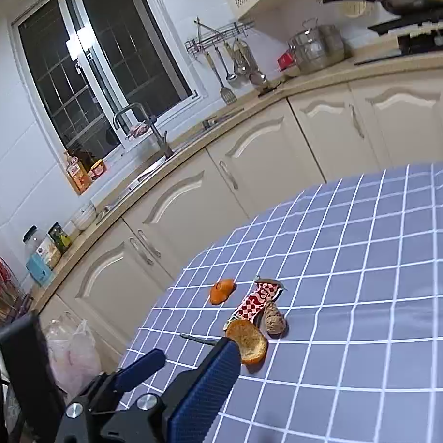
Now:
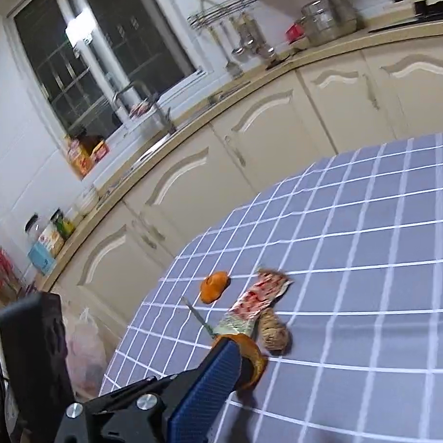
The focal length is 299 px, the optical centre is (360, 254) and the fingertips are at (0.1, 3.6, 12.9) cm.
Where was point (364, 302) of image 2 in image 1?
[343, 297]
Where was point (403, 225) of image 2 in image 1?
[373, 240]
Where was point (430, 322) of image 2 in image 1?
[391, 308]
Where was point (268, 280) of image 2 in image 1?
[264, 287]
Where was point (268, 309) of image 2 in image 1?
[270, 304]
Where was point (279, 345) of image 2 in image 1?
[278, 329]
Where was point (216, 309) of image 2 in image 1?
[225, 308]
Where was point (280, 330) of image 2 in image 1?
[280, 317]
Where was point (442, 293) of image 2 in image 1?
[401, 288]
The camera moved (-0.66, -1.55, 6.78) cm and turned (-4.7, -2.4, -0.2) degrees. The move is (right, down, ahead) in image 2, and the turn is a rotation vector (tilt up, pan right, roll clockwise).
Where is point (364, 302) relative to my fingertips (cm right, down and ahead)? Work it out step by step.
Match in image 1: (343, 297)
Lens distortion: small
Without the rotation = (343, 297) rotated by (4.7, 2.4, 0.2) degrees = (356, 272)
Disparity in y = 272 - 302 = -30 px
Pixels from centre = 272 - 254 = 18 px
Depth = (focal length * move down - pixels from centre * move ahead) / disparity = (299 * (-1.55) - 18 * 6.78) / (-30) = (-463.45 - 122.04) / (-30) = -585.49 / (-30) = 19.5 cm
Right of the camera = (x - centre x) * depth / focal length = (364 - 360) * 19.5 / 299 = 0.3 cm
Down from the camera = (y - centre y) * depth / focal length = (302 - 254) * 19.5 / 299 = 3.1 cm
Offset = (right, down, depth) - fingertips = (0.3, 3.1, 19.5) - (0.1, 3.6, 12.9) = (0.2, -0.5, 6.6) cm
Between the fingers? no
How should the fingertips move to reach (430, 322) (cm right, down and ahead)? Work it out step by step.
Match in image 1: (391, 308)
Lens distortion: small
Without the rotation = (391, 308) rotated by (4.7, 2.4, 0.2) degrees = (403, 283)
Disparity in y = 283 - 322 = -39 px
Pixels from centre = 283 - 254 = 29 px
Depth = (focal length * move down - pixels from centre * move ahead) / disparity = (299 * (-1.55) - 29 * 6.78) / (-39) = (-463.45 - 196.62) / (-39) = -660.07 / (-39) = 16.9 cm
Right of the camera: about 4.1 cm
Down from the camera: about 4.0 cm
Offset = (right, down, depth) - fingertips = (4.1, 4.0, 16.9) - (0.1, 3.6, 12.9) = (4.0, 0.4, 4.0) cm
Between the fingers? no
